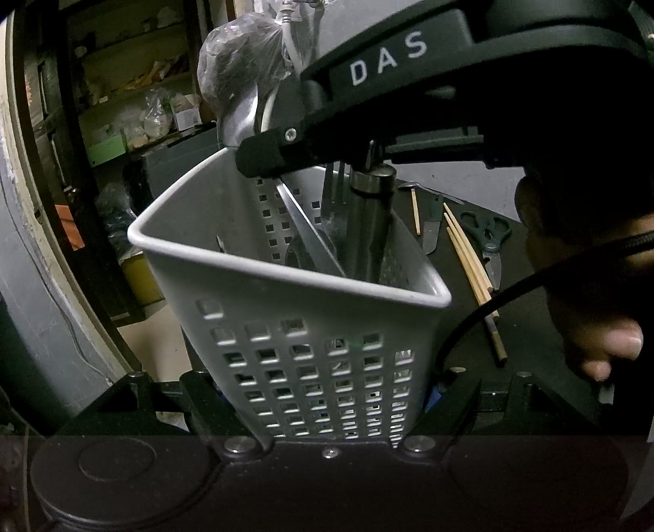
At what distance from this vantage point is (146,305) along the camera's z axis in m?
1.612

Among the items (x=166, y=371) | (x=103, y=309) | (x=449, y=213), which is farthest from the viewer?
(x=166, y=371)

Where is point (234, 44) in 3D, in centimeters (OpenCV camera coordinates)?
(-21.1, -51.1, 47.9)

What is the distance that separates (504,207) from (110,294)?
183.6 cm

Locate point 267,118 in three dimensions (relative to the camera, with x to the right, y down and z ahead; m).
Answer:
(-0.160, -0.403, 0.658)

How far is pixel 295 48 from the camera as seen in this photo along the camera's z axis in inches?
22.71

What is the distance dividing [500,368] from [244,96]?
0.733 metres

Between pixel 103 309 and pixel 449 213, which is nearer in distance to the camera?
pixel 449 213

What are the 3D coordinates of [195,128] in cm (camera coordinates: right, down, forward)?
(-85.0, -96.3, 157.8)

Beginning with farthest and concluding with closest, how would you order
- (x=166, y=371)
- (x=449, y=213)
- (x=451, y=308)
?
(x=166, y=371) → (x=449, y=213) → (x=451, y=308)

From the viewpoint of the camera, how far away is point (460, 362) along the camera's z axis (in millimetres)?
234

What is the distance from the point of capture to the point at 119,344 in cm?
90.0

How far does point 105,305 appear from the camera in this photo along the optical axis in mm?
1422

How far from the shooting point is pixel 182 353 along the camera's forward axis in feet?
4.281

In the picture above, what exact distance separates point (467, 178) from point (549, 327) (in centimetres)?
33.5

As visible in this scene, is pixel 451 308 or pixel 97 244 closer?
pixel 451 308

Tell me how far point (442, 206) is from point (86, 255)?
1696 mm

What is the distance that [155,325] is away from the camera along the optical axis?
1488mm

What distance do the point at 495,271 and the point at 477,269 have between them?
2.4 cm

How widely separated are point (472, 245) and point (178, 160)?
108.5 centimetres

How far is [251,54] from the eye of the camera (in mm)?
523

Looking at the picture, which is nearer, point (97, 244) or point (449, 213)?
point (449, 213)

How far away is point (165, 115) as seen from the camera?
154.5 cm
